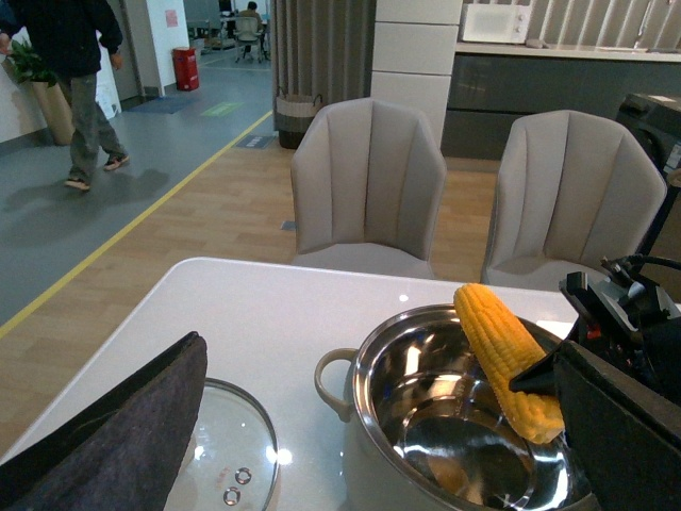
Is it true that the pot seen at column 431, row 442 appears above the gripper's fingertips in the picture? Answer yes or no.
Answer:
No
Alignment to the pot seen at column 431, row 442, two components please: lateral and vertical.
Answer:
0.087 m to the right and 0.313 m down
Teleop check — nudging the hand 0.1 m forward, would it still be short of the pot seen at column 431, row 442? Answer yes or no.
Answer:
Yes
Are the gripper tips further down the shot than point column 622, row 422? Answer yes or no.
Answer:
No
